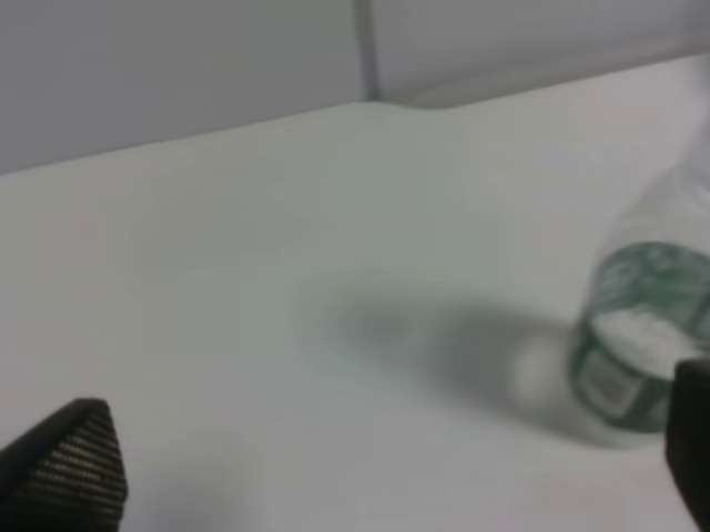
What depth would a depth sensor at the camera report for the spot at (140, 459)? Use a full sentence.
Along the camera's viewing axis, the spot at (140, 459) is 25.7 cm out.
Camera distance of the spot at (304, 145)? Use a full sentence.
The z-distance from the camera to the spot at (304, 145) is 37.5 cm.
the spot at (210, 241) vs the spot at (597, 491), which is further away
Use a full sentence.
Of the spot at (210, 241) and the spot at (597, 491), the more distant from the viewpoint is the spot at (210, 241).
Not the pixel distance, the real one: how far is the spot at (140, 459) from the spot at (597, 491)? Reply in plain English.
Straight-line distance, the spot at (140, 459) to the spot at (597, 491): 16.9 cm.
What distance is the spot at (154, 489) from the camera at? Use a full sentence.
From the viewpoint of this photo, the spot at (154, 489) is 24.9 cm away.
